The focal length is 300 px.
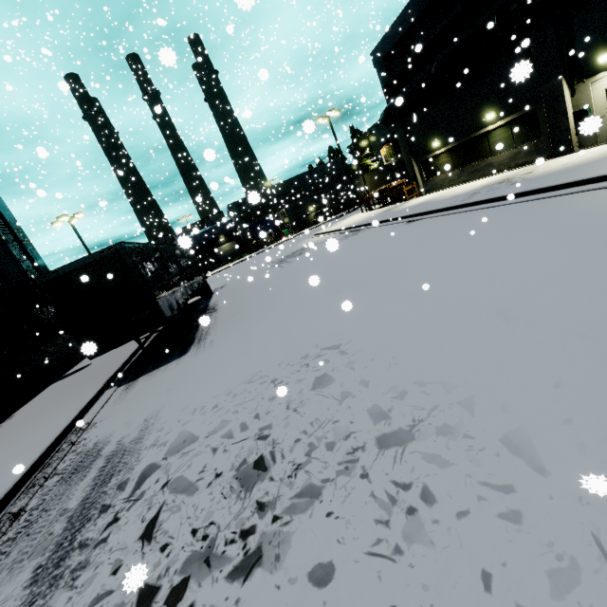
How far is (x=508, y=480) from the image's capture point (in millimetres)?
2402

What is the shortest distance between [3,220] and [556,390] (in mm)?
24322

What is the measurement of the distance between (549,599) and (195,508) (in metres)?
3.26

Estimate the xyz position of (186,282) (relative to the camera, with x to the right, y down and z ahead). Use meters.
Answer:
(-6.08, -1.11, 15.77)

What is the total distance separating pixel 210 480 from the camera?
12.6ft

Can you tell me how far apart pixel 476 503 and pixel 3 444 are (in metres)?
11.5

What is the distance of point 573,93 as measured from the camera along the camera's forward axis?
516 inches

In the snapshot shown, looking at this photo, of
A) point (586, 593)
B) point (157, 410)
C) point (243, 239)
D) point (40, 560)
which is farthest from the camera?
point (243, 239)

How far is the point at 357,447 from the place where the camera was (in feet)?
11.1

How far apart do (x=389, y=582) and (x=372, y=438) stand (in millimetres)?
1357

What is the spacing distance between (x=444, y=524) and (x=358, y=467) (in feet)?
3.12

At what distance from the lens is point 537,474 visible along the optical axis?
236 cm

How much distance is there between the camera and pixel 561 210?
309 inches

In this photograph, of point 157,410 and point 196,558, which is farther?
point 157,410

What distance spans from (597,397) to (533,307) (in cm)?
199

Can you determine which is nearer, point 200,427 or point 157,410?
point 200,427

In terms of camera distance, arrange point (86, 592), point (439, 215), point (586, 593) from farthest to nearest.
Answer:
1. point (439, 215)
2. point (86, 592)
3. point (586, 593)

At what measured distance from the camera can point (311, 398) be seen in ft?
15.1

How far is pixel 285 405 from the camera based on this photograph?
4.74 m

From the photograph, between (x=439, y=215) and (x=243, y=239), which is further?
(x=243, y=239)

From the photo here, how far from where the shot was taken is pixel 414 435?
3180 millimetres

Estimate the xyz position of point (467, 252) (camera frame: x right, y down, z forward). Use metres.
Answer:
(4.22, -1.31, 7.82)

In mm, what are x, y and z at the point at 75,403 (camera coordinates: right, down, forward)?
(-6881, 3019, 9156)
